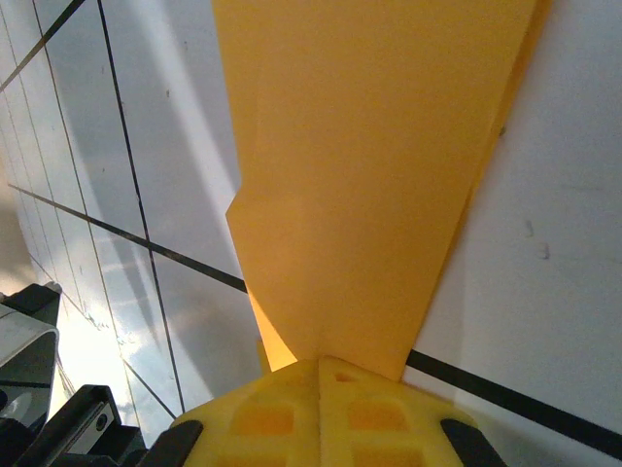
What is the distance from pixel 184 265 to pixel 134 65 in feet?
0.23

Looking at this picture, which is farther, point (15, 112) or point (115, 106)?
point (15, 112)

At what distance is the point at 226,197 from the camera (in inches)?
4.24

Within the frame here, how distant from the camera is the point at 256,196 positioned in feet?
0.30

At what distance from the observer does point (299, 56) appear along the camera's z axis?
0.233 ft

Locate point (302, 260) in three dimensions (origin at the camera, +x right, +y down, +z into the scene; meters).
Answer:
(-0.002, 0.005, 0.086)

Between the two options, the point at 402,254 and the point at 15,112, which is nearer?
the point at 402,254

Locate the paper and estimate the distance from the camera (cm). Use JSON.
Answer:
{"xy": [369, 175], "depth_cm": 6.7}

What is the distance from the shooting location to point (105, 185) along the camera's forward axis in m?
0.19

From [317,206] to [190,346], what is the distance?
110 millimetres

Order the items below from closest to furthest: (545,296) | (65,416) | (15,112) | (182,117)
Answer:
1. (545,296)
2. (182,117)
3. (65,416)
4. (15,112)

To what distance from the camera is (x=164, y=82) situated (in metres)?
0.12

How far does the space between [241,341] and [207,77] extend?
0.260 ft

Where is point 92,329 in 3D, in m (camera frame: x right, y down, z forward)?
(-0.184, 0.078, 0.322)

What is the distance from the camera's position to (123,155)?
0.527 feet

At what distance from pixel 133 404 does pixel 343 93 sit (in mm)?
291

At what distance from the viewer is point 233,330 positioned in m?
0.13

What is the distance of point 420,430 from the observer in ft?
0.20
